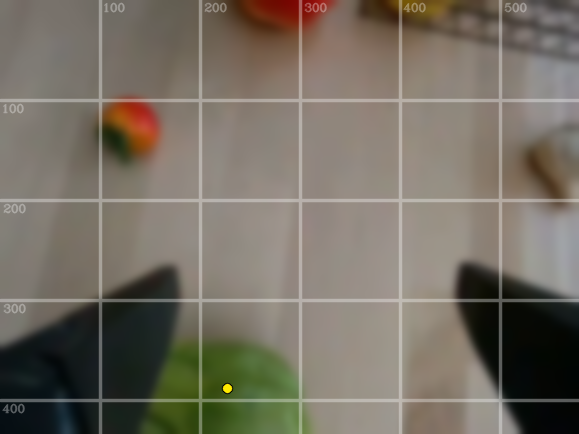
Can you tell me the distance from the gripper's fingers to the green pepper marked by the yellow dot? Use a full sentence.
From the fingertips, the distance to the green pepper marked by the yellow dot comes to 10.9cm.
